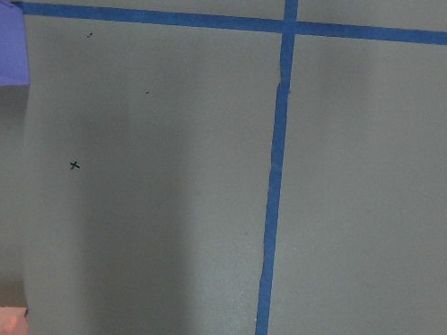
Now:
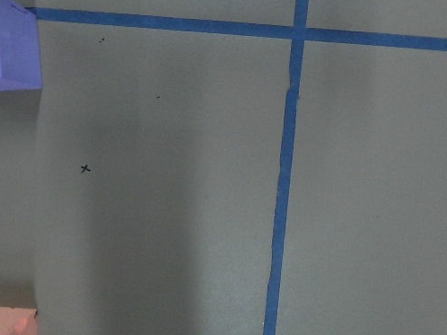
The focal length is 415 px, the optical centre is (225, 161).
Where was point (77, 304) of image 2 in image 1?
[68, 303]
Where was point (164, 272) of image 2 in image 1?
[155, 269]
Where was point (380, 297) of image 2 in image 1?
[372, 293]
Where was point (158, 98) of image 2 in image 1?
[147, 93]
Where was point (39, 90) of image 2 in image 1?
[27, 86]
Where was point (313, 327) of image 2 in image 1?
[306, 323]
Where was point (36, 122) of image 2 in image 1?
[24, 119]
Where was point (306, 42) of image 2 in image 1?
[297, 36]
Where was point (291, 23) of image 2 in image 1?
[281, 17]
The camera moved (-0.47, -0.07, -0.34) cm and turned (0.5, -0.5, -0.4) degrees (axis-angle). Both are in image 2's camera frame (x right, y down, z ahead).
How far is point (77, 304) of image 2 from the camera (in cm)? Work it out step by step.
In image 1: (68, 303)
Lens distortion: small
Without the rotation = (68, 303) rotated by (-0.5, 0.5, 0.4) degrees = (71, 305)
Shift in x = 71 - 77 = -6 px, too small to triangulate
Estimated depth ~ 35.2 cm
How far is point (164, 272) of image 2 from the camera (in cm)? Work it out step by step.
In image 1: (155, 269)
Lens distortion: small
Without the rotation = (155, 269) rotated by (-0.5, 0.5, 0.4) degrees = (158, 272)
Shift in x = 158 - 164 = -6 px, too small to triangulate
Estimated depth ~ 34.7 cm
